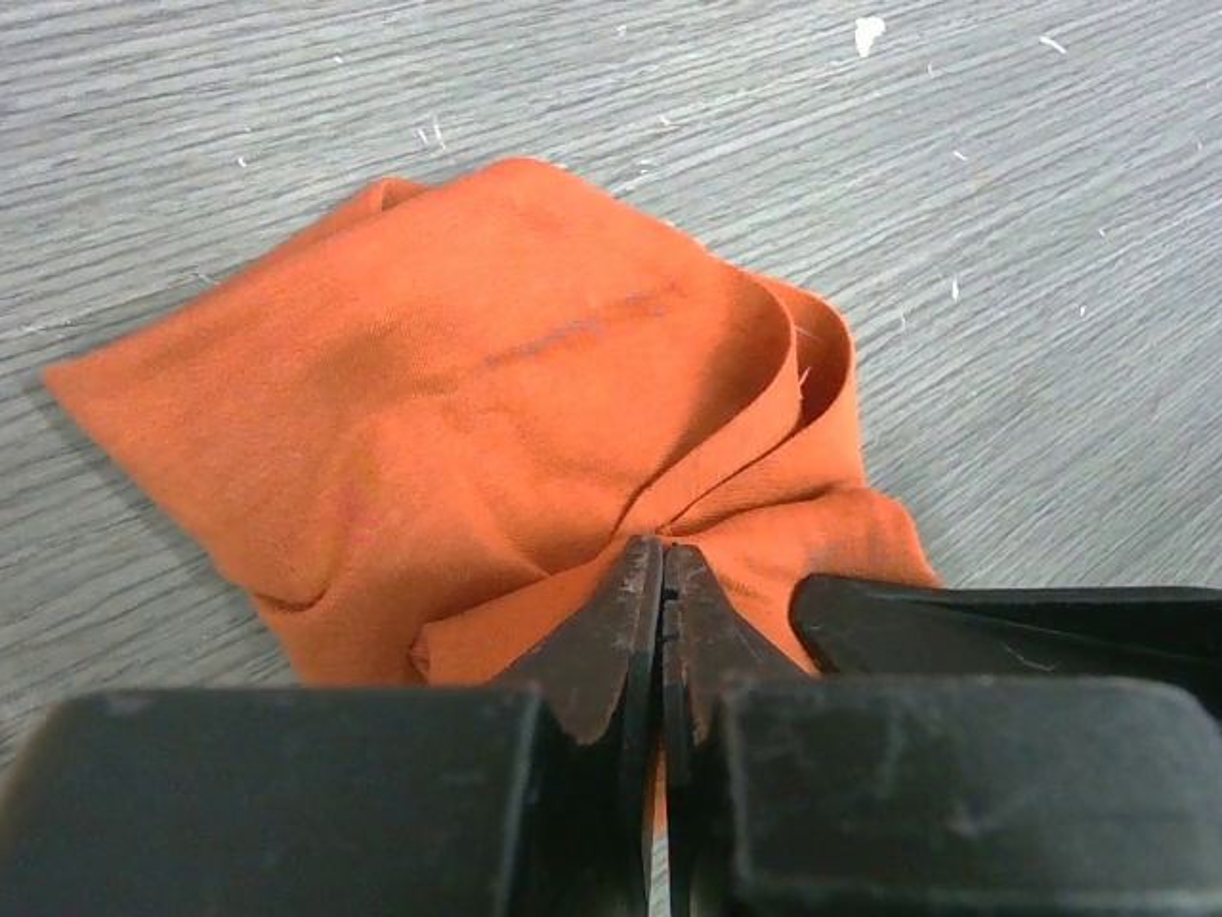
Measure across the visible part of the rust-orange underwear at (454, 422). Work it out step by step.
Actual size: about 13.5 cm
Endpoints: (93, 439), (858, 404)
Size in the image = sqrt((858 - 93)^2 + (439 - 404)^2) = 766 px
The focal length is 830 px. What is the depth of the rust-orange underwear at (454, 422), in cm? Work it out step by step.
Distance = focal length * actual size / size in the image = 830 * 13.5 / 766 = 14.6 cm
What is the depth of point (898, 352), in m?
0.195
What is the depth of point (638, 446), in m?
0.160
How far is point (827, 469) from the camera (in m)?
0.172
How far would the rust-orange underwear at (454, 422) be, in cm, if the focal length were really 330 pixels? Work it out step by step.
Distance = focal length * actual size / size in the image = 330 * 13.5 / 766 = 5.8 cm
